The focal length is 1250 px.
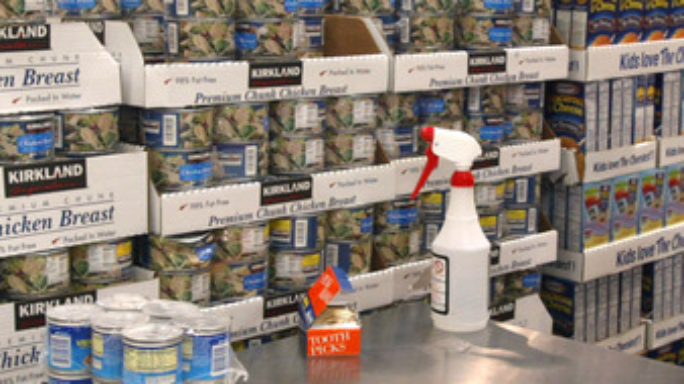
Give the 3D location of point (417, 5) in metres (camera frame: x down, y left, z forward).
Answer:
(-0.40, -0.16, 2.69)

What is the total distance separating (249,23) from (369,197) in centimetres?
43

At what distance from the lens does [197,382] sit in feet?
6.05

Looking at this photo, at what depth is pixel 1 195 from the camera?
207 centimetres

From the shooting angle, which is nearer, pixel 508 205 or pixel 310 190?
pixel 310 190

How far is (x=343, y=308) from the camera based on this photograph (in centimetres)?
228

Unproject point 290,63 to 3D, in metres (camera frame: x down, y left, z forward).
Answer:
(-0.24, 0.10, 2.43)

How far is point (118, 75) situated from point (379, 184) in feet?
2.01

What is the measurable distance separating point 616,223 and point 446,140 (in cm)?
97

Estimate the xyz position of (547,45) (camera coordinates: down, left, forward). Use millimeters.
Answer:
(-355, -497, 3014)

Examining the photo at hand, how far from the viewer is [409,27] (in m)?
2.68

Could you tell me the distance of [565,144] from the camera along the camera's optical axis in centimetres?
310

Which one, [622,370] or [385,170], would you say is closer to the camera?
[622,370]

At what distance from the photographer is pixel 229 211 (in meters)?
2.34

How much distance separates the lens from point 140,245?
7.70 feet

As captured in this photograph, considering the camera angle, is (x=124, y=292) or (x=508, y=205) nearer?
(x=124, y=292)

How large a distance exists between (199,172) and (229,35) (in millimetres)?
273

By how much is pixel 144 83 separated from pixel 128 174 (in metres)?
0.16

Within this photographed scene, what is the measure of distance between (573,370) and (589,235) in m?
1.00

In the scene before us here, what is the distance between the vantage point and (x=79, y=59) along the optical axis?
2183 mm

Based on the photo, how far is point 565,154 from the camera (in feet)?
10.1
